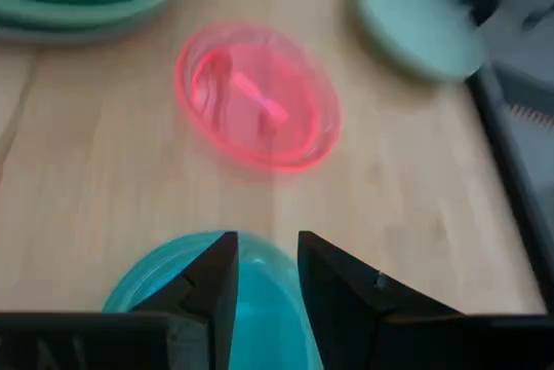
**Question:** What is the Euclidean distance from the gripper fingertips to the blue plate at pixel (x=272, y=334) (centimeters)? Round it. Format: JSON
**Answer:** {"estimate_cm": 14}

